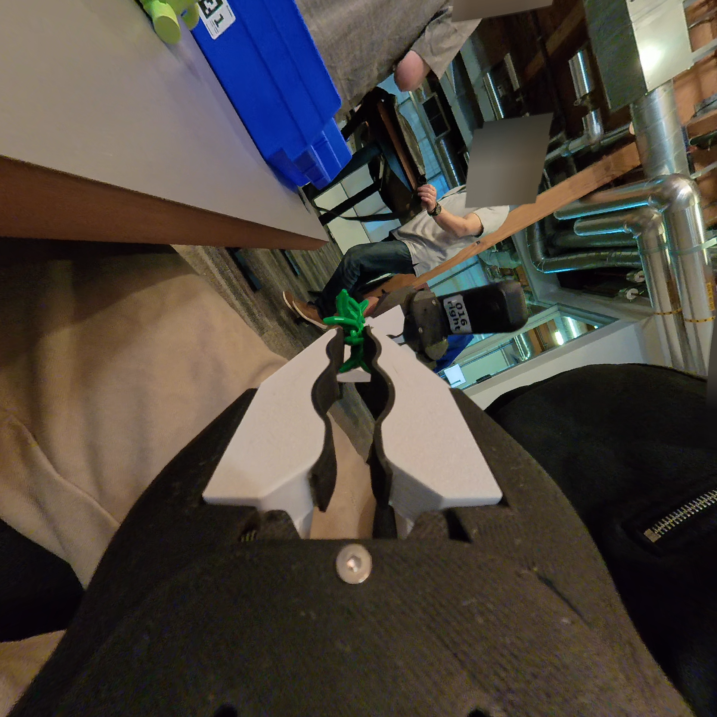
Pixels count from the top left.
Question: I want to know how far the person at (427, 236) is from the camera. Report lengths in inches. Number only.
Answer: 72.6

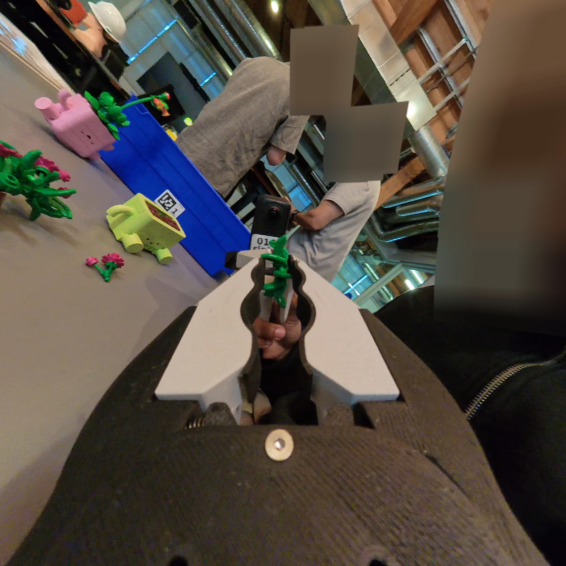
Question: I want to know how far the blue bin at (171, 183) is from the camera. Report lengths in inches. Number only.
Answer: 14.9

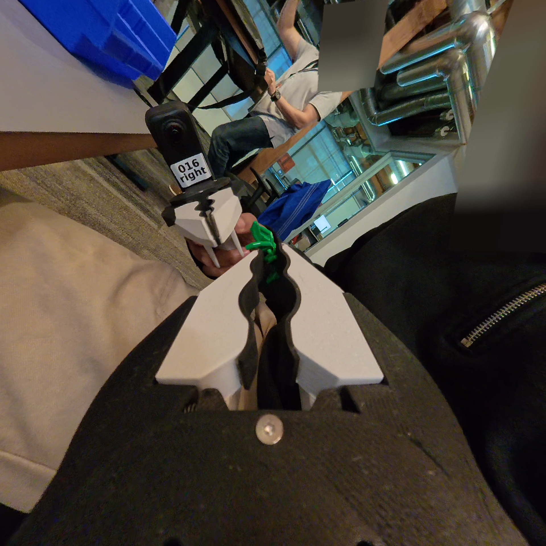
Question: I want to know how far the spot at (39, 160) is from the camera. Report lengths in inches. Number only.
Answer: 6.1

